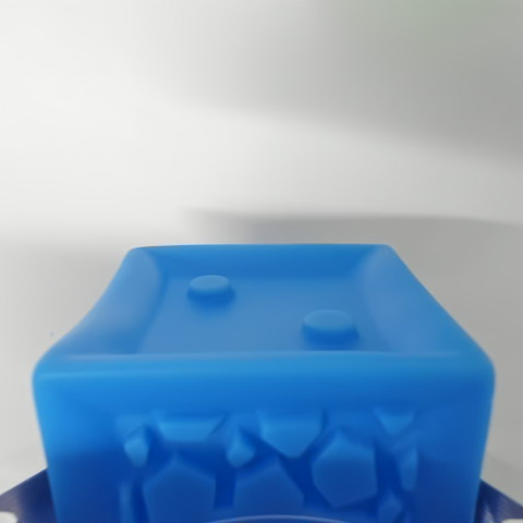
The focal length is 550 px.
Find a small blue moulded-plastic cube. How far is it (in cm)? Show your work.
Pixel: (236, 380)
Endpoints: (35, 384), (493, 384)
Size in pixels = 493 − 35 = 458 px
Actual size ≈ 5.6 cm
Distance = focal length × actual size ÷ size in pixels = 550 × 5.6 ÷ 458 = 6.7 cm
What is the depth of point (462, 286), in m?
0.145
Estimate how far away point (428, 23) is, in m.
0.126
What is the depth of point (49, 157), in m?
0.135
